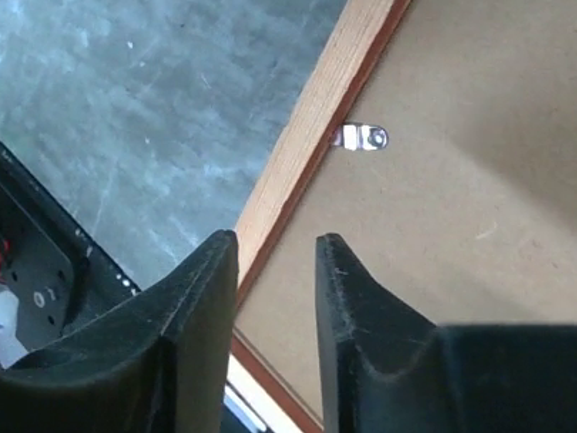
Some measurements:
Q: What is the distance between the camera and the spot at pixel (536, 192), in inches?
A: 6.9 in
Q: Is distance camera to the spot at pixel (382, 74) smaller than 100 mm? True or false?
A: False
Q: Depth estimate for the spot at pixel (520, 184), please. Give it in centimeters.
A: 17.7 cm
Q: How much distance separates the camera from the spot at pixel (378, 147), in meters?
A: 0.201 m
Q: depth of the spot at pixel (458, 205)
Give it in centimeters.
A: 19.1 cm
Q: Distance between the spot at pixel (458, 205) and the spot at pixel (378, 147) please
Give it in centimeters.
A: 3.2 cm
